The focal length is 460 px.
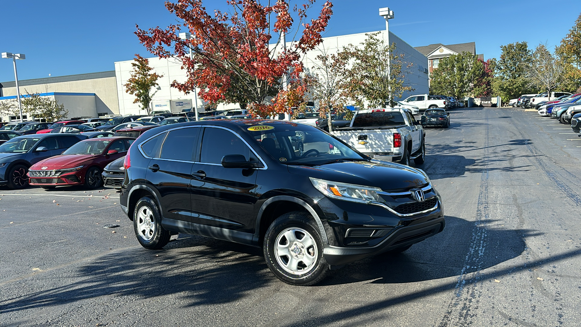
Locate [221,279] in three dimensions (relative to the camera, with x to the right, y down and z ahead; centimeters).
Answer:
(-77, 131, 520)

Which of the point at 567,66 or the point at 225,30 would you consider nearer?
the point at 225,30

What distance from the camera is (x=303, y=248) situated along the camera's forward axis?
4824 millimetres

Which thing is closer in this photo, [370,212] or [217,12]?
[370,212]

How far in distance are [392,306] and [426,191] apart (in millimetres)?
1438

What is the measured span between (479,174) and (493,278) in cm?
832

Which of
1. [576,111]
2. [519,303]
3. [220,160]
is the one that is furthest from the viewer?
[576,111]

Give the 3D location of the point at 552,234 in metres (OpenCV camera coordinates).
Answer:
(3.63, 0.99, 6.43)

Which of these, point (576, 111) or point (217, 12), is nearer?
point (217, 12)

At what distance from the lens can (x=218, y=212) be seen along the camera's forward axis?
552 cm

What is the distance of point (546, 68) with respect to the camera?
179ft

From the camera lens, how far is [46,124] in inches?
1326

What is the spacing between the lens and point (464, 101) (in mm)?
72438

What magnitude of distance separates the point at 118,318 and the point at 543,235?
5.54 meters

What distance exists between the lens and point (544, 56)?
55625 millimetres

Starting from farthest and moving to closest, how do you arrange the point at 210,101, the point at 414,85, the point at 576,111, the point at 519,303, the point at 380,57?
the point at 414,85 > the point at 576,111 > the point at 380,57 > the point at 210,101 > the point at 519,303

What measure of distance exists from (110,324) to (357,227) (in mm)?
2429

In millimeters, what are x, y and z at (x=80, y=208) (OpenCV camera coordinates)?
(-4711, 1006, 10391)

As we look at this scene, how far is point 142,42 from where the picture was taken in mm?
11039

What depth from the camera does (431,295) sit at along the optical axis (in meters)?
4.51

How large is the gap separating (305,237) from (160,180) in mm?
2419

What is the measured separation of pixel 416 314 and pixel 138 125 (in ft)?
86.7

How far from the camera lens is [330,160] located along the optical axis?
18.1ft
